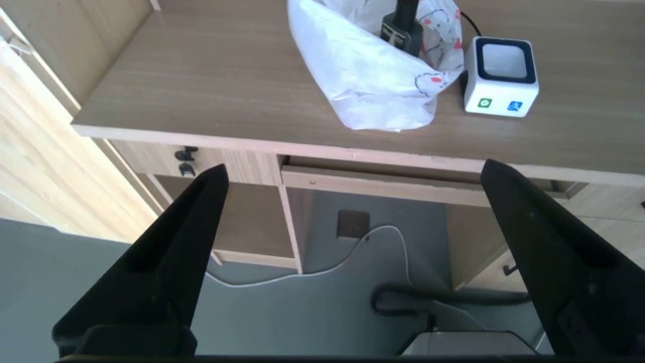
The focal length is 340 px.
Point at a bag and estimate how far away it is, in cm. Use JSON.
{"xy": [381, 85], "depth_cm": 44.8}
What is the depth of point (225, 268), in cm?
112.1
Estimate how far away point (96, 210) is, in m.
0.895
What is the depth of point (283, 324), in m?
1.020
